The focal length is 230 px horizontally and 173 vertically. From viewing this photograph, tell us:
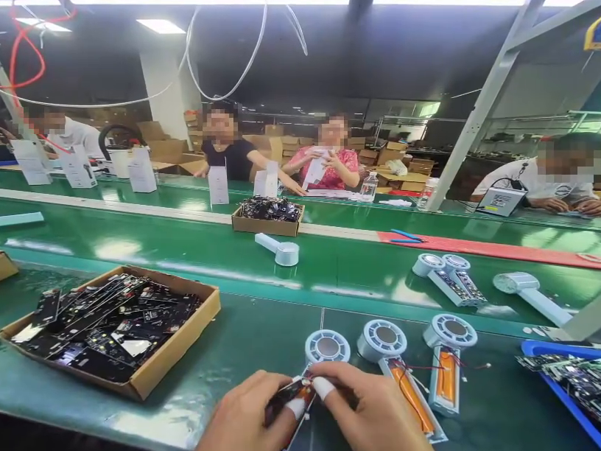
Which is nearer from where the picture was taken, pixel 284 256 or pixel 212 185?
pixel 284 256

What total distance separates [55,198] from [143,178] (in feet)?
1.082

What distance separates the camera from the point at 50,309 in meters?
0.329

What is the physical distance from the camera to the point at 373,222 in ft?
4.091

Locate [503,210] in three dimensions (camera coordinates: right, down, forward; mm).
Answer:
(956, -101, 1120)

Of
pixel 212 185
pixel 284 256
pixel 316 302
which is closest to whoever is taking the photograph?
pixel 316 302

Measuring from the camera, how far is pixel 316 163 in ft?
3.463

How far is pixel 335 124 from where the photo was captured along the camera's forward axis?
1233 millimetres

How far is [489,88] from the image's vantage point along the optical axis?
2.392ft

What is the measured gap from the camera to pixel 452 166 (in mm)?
913

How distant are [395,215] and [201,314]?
42.21 inches

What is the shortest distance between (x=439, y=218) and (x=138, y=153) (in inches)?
58.39

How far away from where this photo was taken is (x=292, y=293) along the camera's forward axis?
0.486 metres

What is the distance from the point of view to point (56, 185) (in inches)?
45.93

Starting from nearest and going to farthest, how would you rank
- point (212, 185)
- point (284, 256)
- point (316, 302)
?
point (316, 302) → point (284, 256) → point (212, 185)

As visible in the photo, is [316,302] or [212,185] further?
[212,185]

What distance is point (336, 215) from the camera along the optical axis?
126.6 centimetres

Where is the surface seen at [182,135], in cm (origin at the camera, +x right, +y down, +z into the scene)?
(-269.7, -274.4, 504.8)

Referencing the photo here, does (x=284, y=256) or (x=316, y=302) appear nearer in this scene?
(x=316, y=302)

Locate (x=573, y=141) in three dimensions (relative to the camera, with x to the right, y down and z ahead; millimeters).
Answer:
(1232, -510, 1050)

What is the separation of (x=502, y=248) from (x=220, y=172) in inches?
41.74

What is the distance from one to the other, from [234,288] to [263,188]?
1.658 ft

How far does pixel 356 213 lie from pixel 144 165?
103.9cm
